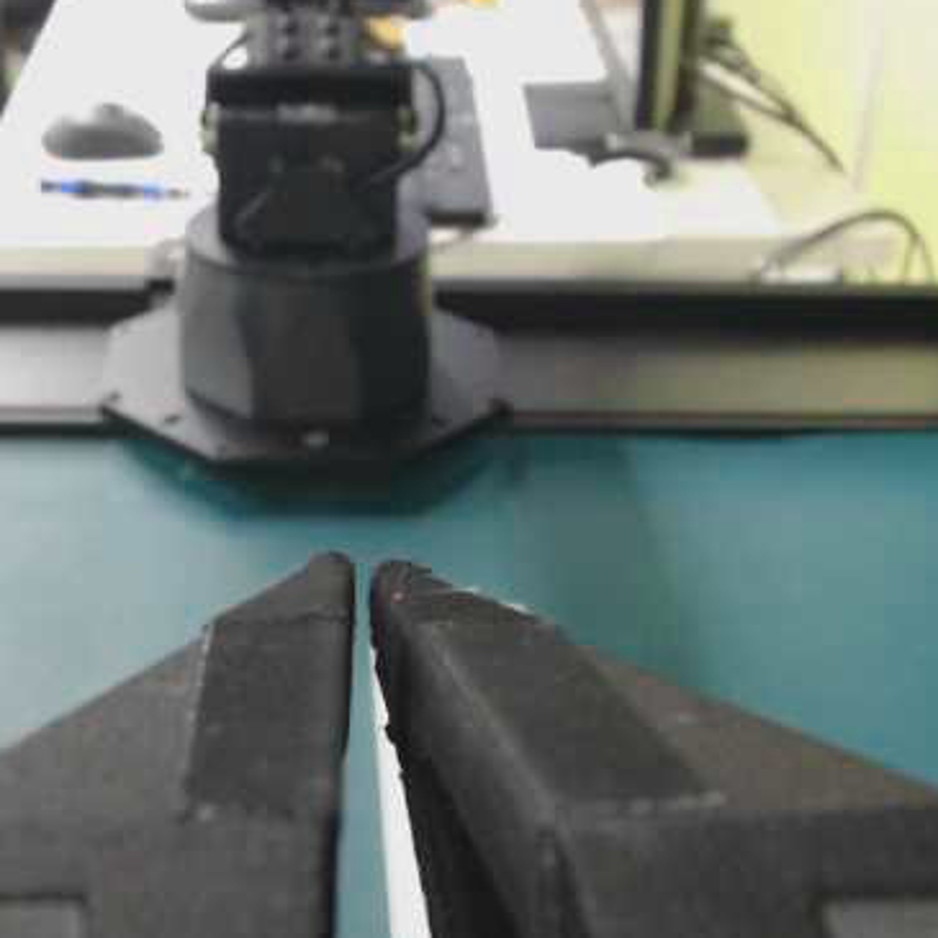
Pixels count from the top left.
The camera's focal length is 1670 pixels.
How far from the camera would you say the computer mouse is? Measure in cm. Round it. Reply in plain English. From the lens, the computer mouse is about 124 centimetres away.
